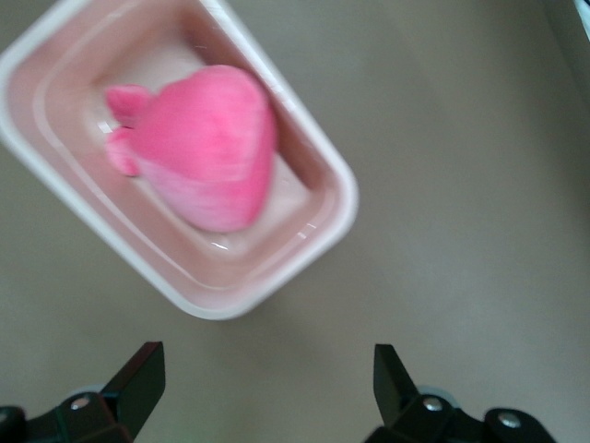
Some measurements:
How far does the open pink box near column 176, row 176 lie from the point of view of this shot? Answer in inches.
It's roughly 14.4 in from the lens.
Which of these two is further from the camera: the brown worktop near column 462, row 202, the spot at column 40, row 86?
Looks like the brown worktop near column 462, row 202.
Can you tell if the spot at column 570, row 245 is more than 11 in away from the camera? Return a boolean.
True
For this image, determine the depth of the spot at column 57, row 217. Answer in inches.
Estimated at 18.9 in.
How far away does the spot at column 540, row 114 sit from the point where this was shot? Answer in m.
Roughly 0.539 m from the viewpoint.
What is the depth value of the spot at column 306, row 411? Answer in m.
0.613 m from the camera.
